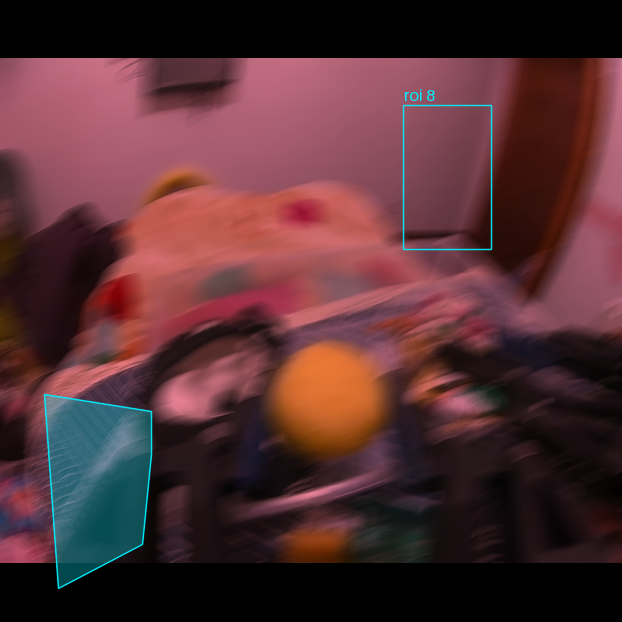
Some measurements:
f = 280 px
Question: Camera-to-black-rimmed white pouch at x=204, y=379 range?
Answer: approximately 13.5 cm

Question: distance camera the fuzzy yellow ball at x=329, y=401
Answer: approximately 9.1 cm

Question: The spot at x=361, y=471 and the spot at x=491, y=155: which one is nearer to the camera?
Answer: the spot at x=361, y=471

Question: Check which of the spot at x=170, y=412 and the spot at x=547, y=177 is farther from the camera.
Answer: the spot at x=547, y=177

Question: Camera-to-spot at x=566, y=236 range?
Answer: approximately 83.9 cm

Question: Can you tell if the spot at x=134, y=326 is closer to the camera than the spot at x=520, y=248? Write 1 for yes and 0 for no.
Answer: 1

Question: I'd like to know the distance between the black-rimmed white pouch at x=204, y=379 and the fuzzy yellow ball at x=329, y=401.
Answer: approximately 7.6 cm

